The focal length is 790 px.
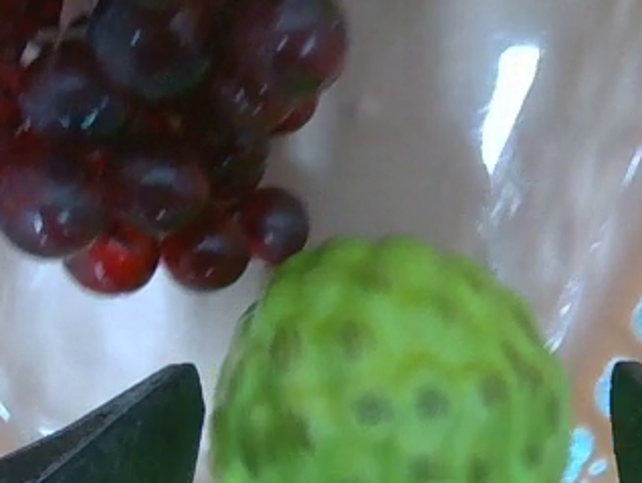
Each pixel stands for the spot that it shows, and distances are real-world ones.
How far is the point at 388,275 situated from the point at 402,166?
0.04 metres

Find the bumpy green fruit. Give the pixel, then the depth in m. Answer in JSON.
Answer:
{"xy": [386, 417], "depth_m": 0.136}

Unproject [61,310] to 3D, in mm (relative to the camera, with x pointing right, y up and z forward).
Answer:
(-63, -17, 200)

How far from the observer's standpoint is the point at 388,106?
18.2 cm

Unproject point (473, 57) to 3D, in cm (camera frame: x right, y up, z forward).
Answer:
(3.5, 4.2, 17.8)

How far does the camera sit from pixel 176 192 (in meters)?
0.14

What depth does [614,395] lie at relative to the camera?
5.38 inches

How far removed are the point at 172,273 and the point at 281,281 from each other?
22mm

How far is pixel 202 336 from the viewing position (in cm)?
20.4

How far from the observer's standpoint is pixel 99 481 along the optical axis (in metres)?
0.10

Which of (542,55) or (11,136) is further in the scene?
(542,55)

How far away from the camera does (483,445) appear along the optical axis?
0.457 feet

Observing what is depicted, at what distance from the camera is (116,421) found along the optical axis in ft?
0.37

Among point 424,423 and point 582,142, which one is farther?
point 582,142

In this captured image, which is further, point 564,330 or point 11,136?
point 564,330

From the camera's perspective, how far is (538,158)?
0.616 feet

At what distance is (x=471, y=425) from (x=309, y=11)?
2.97 inches

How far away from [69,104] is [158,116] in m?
0.01
